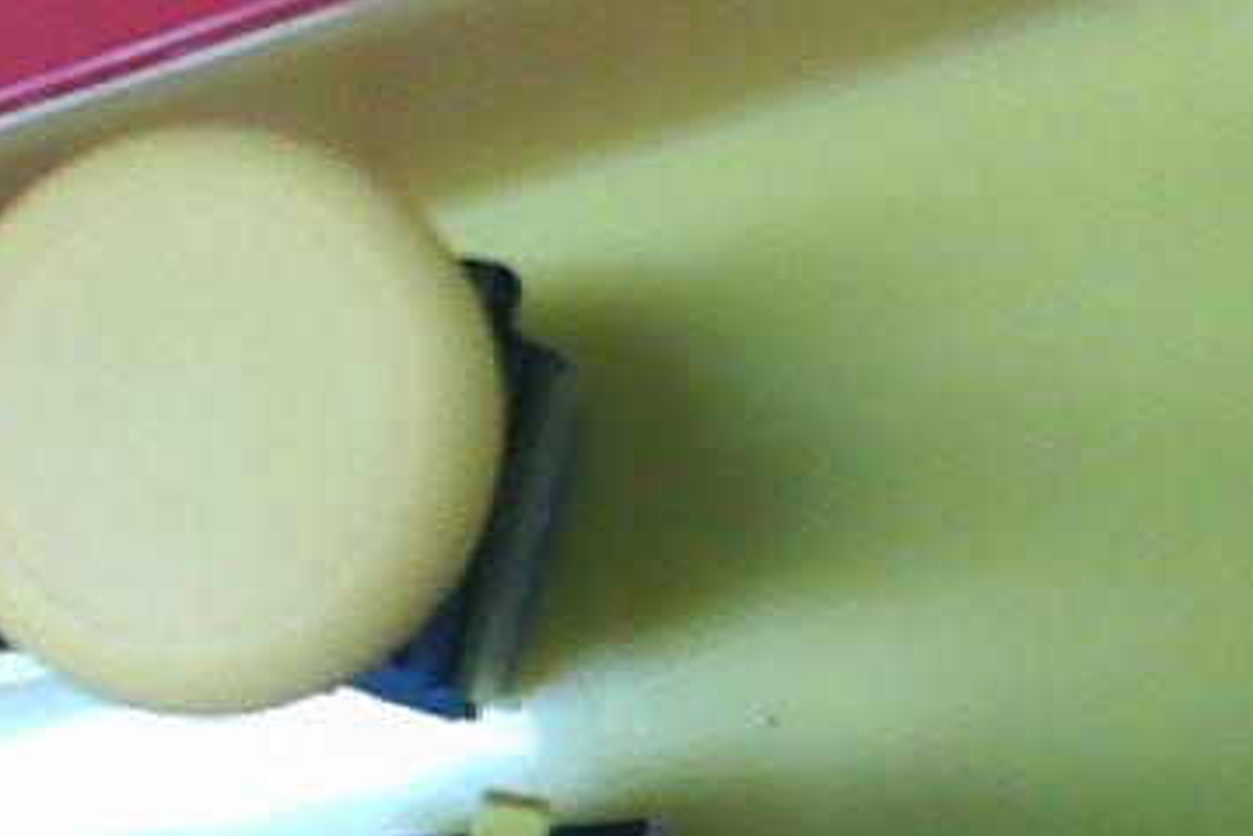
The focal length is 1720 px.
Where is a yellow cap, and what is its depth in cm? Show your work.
Position in the image: (211, 397)
Opposite edges: (211, 131), (211, 708)
Span in the image = 708 - 131 = 577 px
Physical span ≈ 3.8 cm
Distance from the camera = focal length × physical span / span in the image = 1720 × 3.8 / 577 = 11.3 cm
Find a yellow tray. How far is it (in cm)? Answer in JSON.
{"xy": [1006, 187], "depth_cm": 17.5}
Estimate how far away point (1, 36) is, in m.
0.164
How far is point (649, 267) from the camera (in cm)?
18.2
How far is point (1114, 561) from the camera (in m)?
0.171
